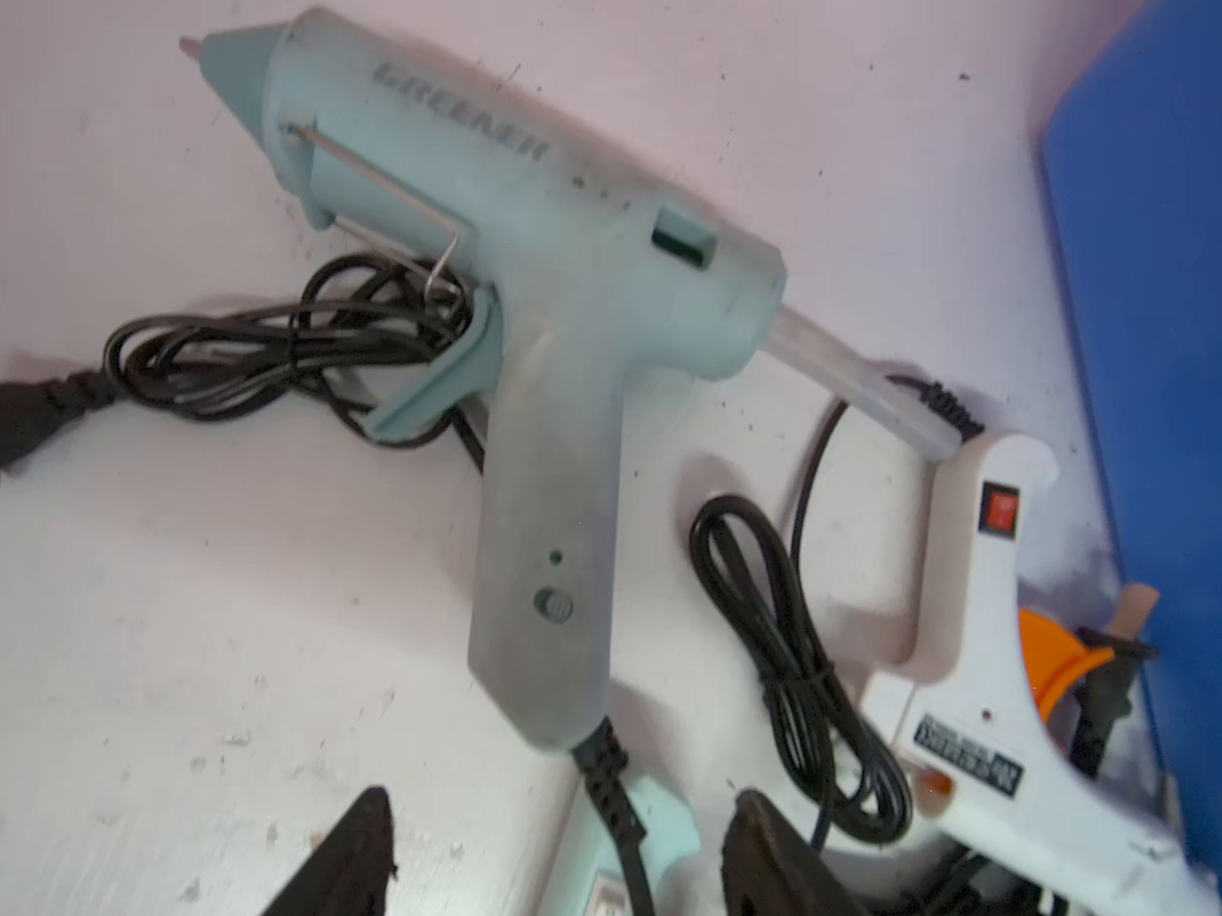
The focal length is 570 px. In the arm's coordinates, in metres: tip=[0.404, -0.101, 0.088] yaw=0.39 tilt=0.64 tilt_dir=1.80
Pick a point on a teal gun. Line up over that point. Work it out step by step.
Teal gun: pixel (560, 264)
Going straight down, the gripper lands at: (539, 757)
Offset right in the image ~ 0.005 m
Offset up in the image ~ 0.109 m
Image right, in the arm's axes = (cos(yaw), sin(yaw)) = (cos(0.39), sin(0.39)) = (0.925, 0.380)
Image up, in the arm's axes = (-sin(yaw), cos(yaw)) = (-0.380, 0.925)
Move = offset right * image right + offset up * image up = 0.005 * (0.925, 0.380) + 0.109 * (-0.380, 0.925) = (-0.037, 0.103) m
Goal = tip + move = (0.404, -0.101) + (-0.037, 0.103) = (0.367, 0.002) m
Distance to move = sqrt((-0.037)**2 + 0.103**2) = 0.109 m
Already lined up (within 0.02 m)? 0.109 >= 0.02, so no
